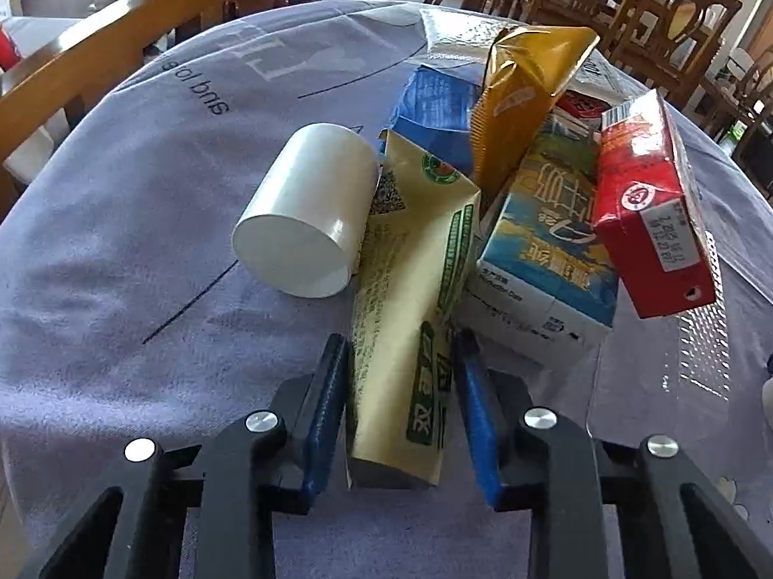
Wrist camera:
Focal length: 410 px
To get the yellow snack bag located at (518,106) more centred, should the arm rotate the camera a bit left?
no
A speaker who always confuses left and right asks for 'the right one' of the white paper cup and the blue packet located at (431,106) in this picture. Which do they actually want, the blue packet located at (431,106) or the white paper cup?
the white paper cup
